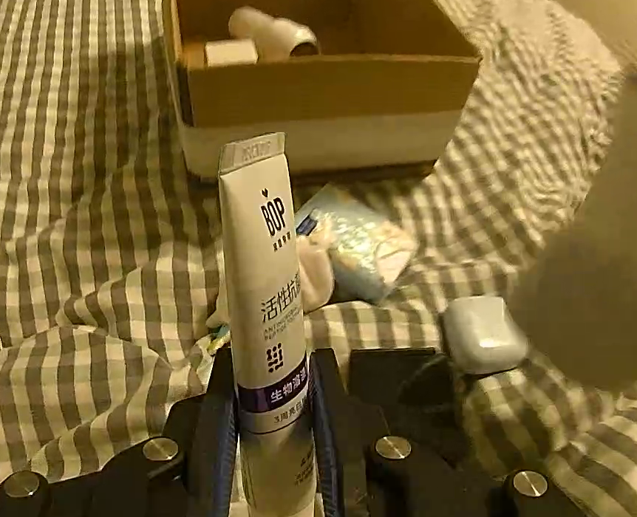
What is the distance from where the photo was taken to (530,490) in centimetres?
6.6

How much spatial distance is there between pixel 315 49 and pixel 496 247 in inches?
8.19

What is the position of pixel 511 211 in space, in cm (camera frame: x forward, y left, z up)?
(30.8, -14.1, 3.3)

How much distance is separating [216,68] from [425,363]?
17.5 cm

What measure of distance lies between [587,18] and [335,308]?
262.5 cm

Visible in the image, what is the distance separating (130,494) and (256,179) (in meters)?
0.061

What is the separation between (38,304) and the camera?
238 millimetres

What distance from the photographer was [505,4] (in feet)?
1.825

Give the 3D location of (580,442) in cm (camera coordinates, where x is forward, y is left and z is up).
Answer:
(18.7, -13.3, -9.1)

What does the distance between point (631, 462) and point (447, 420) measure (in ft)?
0.312

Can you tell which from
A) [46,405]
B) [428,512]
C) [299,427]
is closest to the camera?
[428,512]

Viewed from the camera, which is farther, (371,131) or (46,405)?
(371,131)

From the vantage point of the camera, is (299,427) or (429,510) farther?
(299,427)

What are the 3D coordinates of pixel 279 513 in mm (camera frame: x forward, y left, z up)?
(108, 9, -68)

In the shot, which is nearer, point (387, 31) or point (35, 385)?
point (35, 385)

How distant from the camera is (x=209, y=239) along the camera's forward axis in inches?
11.07

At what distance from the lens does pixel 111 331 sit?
0.757 ft

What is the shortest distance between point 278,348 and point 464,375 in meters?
0.180

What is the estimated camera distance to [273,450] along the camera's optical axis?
101mm

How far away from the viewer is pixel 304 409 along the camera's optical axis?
0.104 metres

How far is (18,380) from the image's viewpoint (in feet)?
0.625

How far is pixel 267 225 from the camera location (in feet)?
0.286

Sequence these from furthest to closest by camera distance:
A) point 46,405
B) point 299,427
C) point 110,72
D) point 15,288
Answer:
point 110,72
point 15,288
point 46,405
point 299,427
